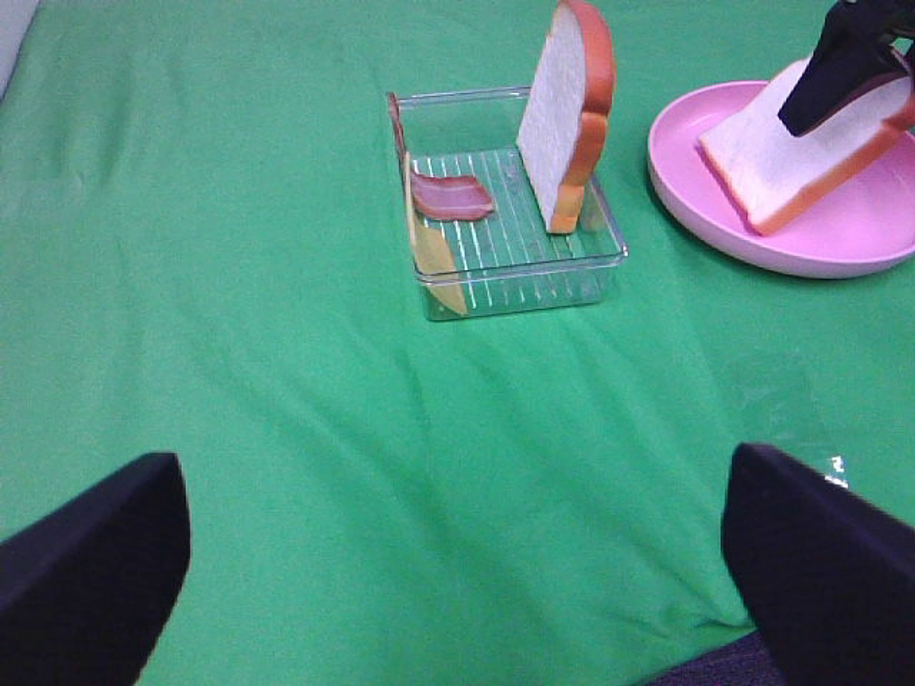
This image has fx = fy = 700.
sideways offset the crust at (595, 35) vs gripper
Something like 9.1 centimeters to the right.
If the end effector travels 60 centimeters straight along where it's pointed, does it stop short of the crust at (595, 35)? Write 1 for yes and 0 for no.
0
